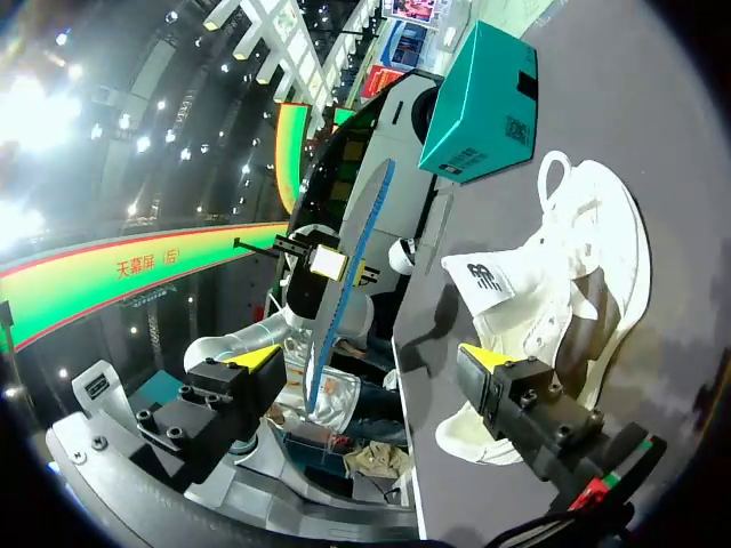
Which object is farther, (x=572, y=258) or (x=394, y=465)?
(x=394, y=465)

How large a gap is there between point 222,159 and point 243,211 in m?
1.69

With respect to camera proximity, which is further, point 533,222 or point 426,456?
point 426,456

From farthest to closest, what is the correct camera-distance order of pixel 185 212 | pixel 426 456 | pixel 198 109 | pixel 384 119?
pixel 185 212, pixel 198 109, pixel 384 119, pixel 426 456

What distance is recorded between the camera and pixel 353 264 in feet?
0.54

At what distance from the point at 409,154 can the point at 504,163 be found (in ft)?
7.64

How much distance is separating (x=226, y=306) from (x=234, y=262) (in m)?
1.34

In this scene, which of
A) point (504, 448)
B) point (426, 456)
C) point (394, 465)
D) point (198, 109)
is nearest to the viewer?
point (504, 448)

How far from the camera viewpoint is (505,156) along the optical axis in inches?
13.96

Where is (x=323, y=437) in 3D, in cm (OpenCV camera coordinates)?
(-43.1, 160.8, 176.9)

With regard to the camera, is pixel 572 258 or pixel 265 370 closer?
pixel 265 370

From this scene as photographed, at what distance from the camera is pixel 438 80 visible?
2.32 meters

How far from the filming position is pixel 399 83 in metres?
2.32

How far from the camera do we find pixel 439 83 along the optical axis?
2325mm

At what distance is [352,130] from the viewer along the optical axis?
250.9 cm

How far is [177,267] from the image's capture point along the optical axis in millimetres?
4409

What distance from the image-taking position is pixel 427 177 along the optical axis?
252.6 centimetres

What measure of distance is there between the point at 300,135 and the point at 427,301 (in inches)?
242.94

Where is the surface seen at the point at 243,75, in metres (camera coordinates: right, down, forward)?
(-3.023, -4.454, 3.870)

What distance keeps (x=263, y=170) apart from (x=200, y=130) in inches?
87.47

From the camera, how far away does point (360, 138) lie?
2530 mm

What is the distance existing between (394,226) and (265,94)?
554.8 cm

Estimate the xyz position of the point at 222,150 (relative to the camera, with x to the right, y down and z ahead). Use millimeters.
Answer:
(-3520, -2671, 4499)
